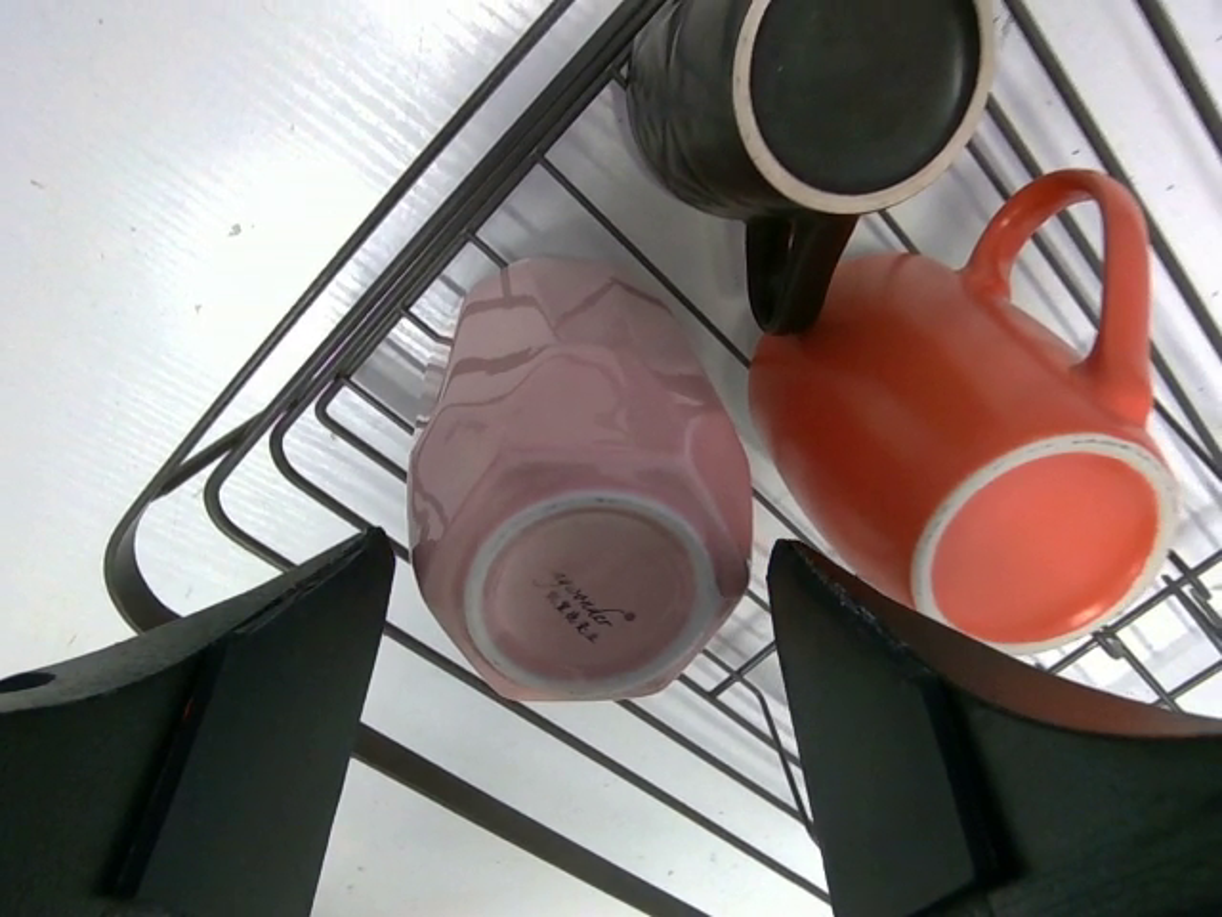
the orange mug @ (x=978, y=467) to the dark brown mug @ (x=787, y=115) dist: 3 in
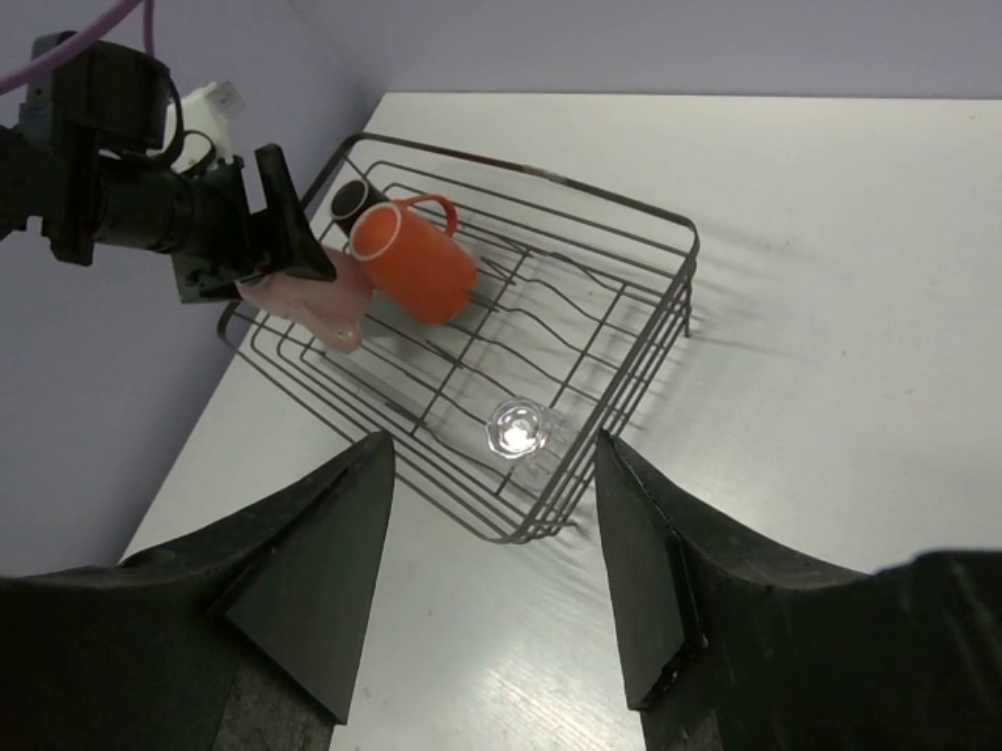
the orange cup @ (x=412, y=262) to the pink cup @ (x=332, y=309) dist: 4 in
